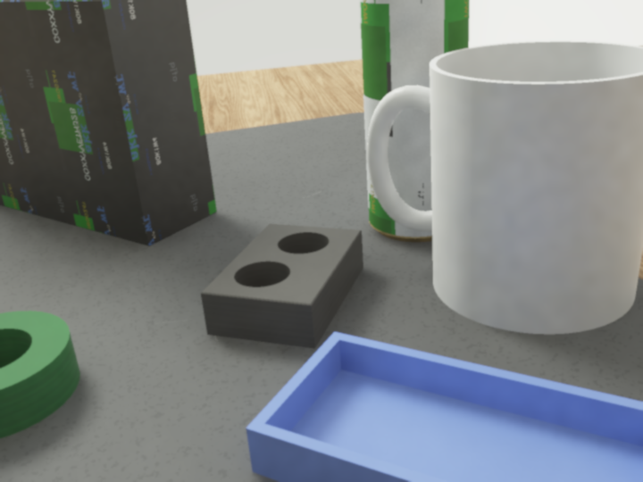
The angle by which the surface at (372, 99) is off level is 90°.
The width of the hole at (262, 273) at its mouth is 0.024 m.
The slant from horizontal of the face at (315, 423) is 0°.
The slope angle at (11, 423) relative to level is 90°.
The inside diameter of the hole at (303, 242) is 0.024 m.
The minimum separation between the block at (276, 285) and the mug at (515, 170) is 0.014 m.
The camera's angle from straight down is 66°.
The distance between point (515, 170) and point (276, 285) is 0.106 m.
